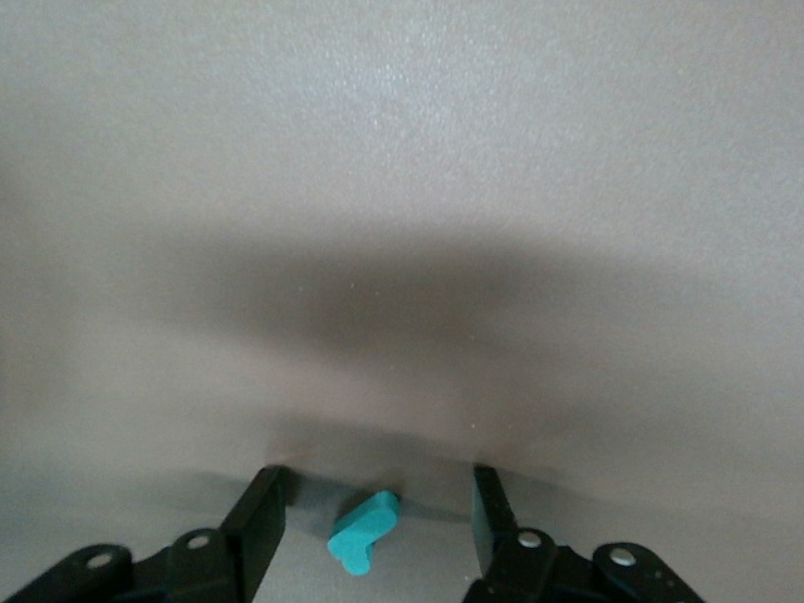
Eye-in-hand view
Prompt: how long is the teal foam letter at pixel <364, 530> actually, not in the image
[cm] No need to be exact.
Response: Maybe 3 centimetres.

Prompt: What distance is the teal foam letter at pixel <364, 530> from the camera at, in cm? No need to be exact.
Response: 15 centimetres, roughly.

